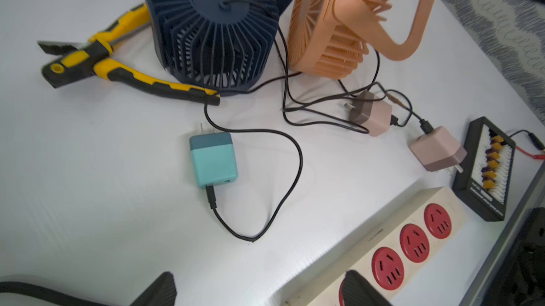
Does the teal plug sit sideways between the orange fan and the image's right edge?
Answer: No
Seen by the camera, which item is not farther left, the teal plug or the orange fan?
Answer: The orange fan
